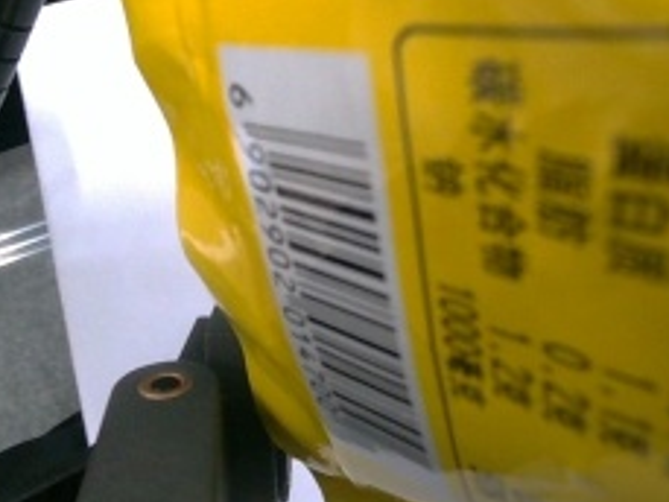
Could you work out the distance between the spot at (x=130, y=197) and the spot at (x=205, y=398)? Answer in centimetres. 19.3 cm.
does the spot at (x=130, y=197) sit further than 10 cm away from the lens Yep.
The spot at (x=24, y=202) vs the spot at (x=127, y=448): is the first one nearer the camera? Nope.
